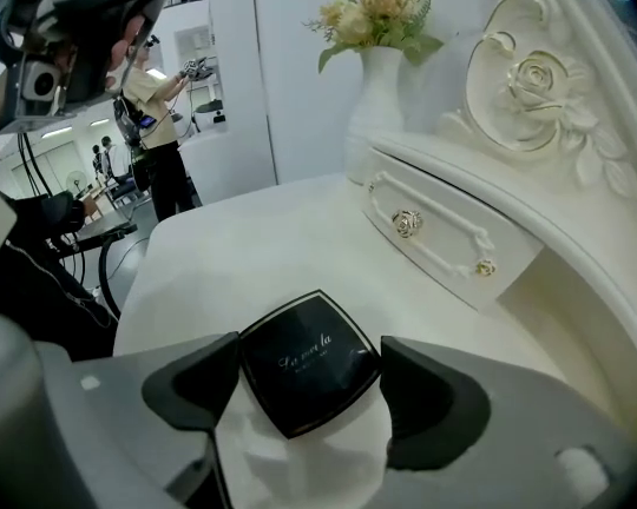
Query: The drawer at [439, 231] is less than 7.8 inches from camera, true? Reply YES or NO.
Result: YES
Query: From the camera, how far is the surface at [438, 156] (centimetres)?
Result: 12.1
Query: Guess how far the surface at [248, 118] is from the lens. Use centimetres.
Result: 90.5
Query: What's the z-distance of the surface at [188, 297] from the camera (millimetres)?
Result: 135
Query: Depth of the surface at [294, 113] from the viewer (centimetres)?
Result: 75.1
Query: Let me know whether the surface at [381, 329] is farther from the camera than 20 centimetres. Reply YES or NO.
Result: NO
